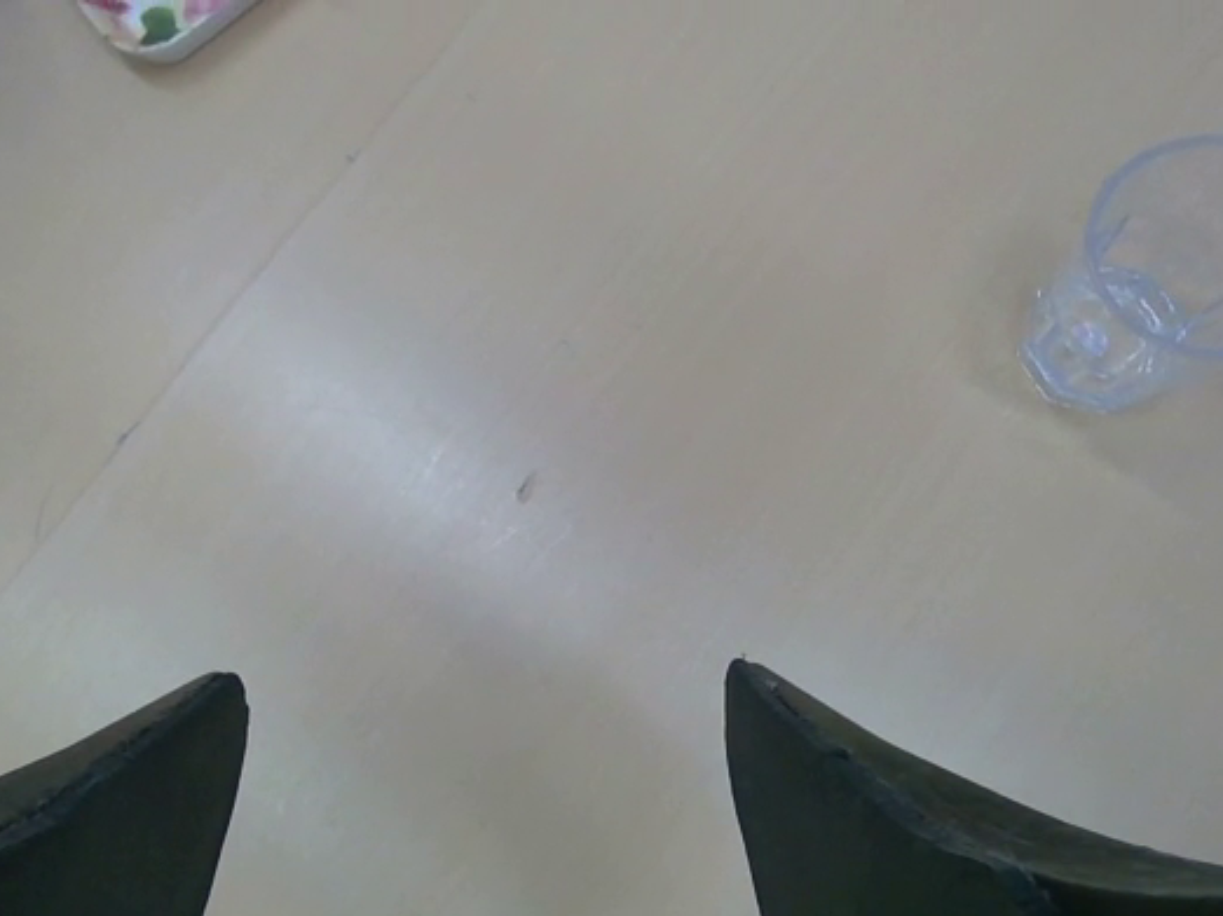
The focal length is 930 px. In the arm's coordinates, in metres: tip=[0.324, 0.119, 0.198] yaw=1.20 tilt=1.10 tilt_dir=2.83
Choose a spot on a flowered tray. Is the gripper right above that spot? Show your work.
Flowered tray: pixel (160, 45)
Spot straight below the gripper: (567, 737)
Error right in the image ≈ -0.155 m
Error up in the image ≈ 0.274 m
Image right, in the arm's axes = (cos(yaw), sin(yaw)) = (cos(1.20), sin(1.20)) = (0.362, 0.932)
Image up, in the arm's axes = (-sin(yaw), cos(yaw)) = (-0.932, 0.362)
Move = error right × image right + error up × image up = -0.155 × (0.362, 0.932) + 0.274 × (-0.932, 0.362) = (-0.311, -0.045) m
Goal = tip + move = (0.324, 0.119) + (-0.311, -0.045) = (0.013, 0.074) m
Distance to move = √((-0.311)² + (-0.045)²) = 0.314 m
Lined up (within 0.02 m)? 0.314 ≥ 0.02, so no
